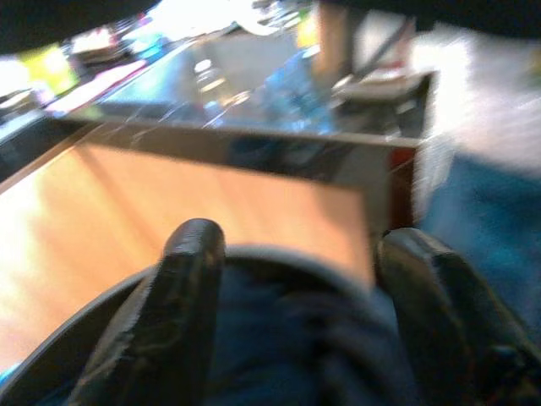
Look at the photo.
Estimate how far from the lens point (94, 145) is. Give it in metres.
1.034 m
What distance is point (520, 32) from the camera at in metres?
0.099 m
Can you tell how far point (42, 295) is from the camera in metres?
1.110 m
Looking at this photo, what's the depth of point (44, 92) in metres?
1.142 m
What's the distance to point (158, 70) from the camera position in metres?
1.038 m
